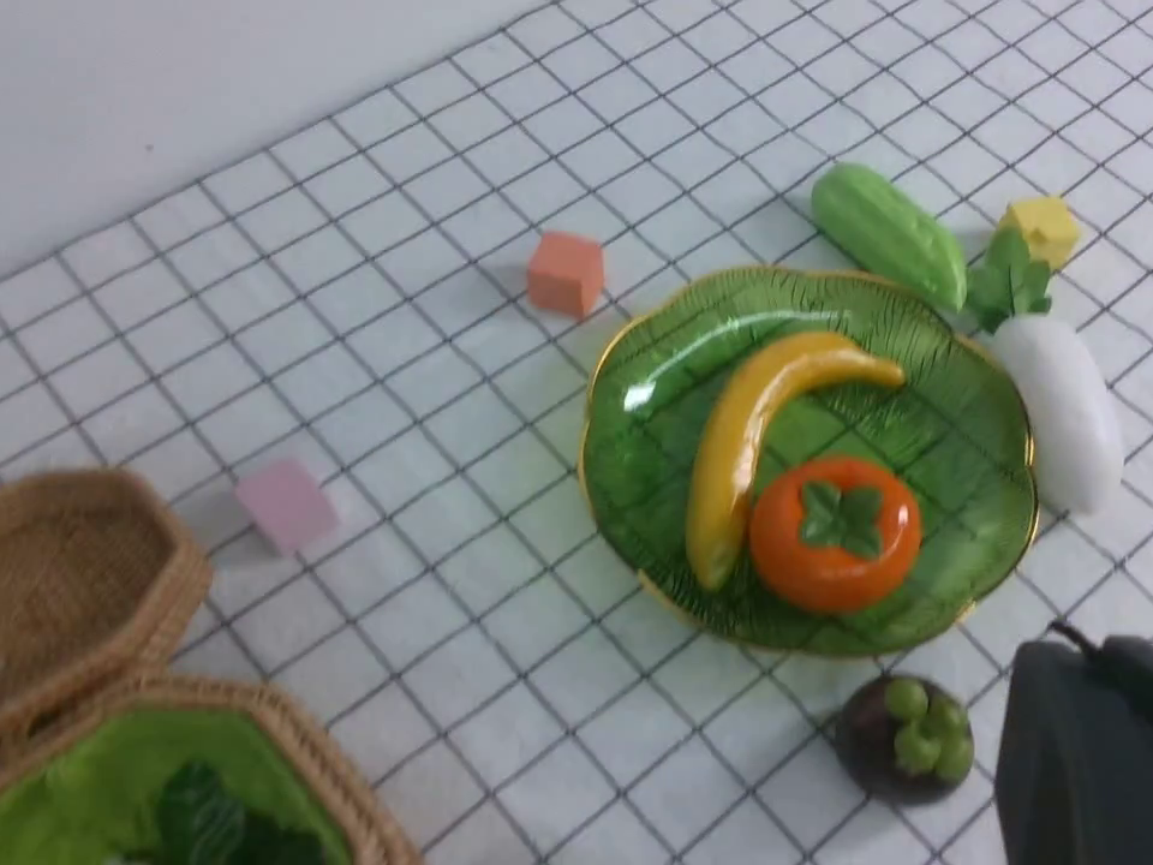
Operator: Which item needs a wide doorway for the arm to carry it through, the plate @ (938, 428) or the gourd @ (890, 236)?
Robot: the plate
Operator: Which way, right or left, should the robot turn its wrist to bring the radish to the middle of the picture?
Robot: right
